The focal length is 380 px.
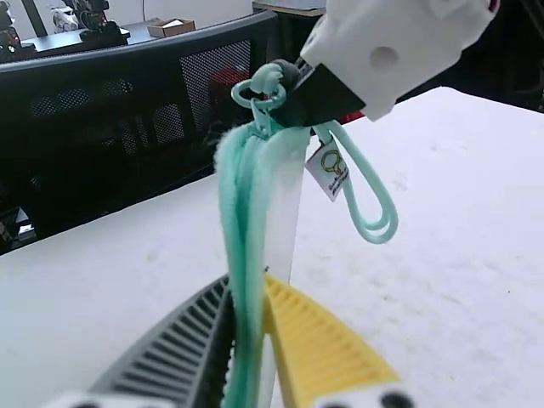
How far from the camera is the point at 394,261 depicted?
380 millimetres

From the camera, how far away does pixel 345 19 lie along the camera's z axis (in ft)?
0.494

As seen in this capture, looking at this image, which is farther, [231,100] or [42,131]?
[231,100]

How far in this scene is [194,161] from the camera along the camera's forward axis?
2.241ft

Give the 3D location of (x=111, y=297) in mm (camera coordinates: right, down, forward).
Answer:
(-161, 93, 384)

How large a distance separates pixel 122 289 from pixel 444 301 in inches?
12.10

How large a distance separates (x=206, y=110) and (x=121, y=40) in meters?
0.579

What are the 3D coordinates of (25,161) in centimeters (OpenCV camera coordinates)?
(-35.1, -6.0, 54.7)

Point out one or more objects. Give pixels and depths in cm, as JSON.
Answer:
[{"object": "small tag", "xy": [331, 170], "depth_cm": 22.6}]

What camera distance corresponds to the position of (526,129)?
0.566 metres

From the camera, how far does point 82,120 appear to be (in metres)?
0.527

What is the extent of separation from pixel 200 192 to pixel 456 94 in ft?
1.657

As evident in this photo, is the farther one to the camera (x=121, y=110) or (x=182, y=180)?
(x=182, y=180)

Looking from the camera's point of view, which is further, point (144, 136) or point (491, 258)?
point (144, 136)

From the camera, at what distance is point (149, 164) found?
2.091 ft

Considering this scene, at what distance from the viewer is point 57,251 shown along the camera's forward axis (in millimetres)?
452

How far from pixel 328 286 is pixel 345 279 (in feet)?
0.060

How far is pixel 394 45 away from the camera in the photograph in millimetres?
146
